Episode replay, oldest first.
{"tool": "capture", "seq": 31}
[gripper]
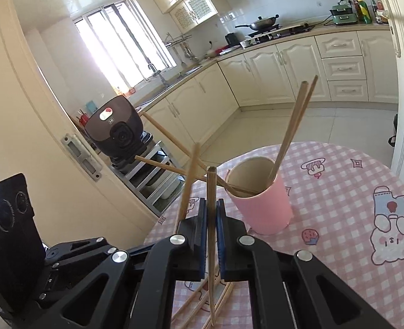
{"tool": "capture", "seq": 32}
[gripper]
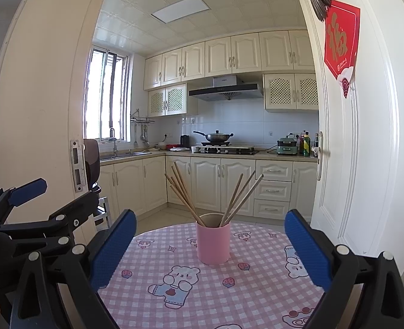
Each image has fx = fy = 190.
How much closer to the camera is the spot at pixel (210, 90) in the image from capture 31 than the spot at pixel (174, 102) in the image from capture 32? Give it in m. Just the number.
0.624
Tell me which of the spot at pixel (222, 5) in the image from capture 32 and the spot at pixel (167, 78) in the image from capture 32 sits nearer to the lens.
spot at pixel (222, 5) in the image from capture 32
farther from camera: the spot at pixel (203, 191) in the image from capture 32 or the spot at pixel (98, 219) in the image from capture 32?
spot at pixel (203, 191) in the image from capture 32
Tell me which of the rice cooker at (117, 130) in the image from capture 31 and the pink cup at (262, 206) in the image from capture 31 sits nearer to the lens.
pink cup
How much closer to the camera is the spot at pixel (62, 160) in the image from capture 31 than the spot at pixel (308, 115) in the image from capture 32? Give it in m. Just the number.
1.654
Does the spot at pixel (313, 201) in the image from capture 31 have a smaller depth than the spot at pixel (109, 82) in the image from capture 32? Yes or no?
Yes.
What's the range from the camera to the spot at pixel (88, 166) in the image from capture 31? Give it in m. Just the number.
0.409
